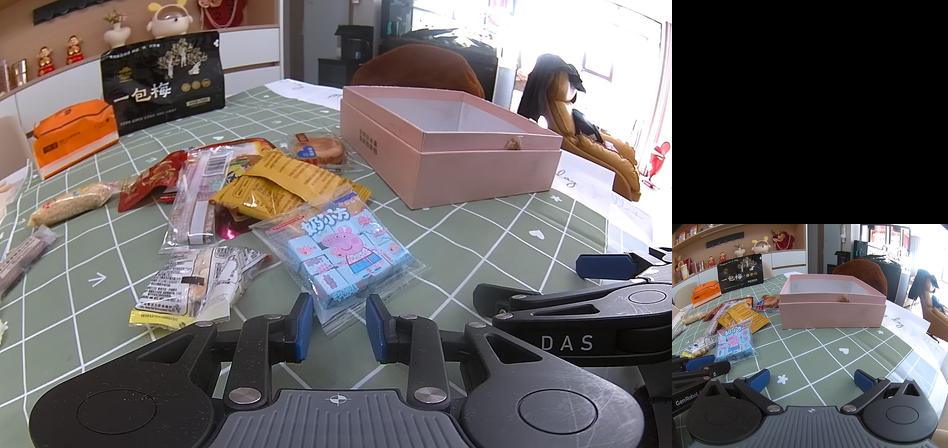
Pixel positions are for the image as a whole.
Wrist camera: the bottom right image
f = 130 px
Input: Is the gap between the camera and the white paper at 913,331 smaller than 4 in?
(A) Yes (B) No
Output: B
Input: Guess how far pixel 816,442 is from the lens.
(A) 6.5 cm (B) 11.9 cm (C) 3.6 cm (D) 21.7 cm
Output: C
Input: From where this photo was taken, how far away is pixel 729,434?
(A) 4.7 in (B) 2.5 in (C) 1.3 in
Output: C
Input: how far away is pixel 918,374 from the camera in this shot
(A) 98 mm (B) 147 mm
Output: B
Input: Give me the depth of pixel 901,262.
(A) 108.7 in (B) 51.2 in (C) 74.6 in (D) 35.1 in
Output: B
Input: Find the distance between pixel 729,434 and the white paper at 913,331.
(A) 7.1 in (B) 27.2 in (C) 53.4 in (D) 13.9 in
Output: D
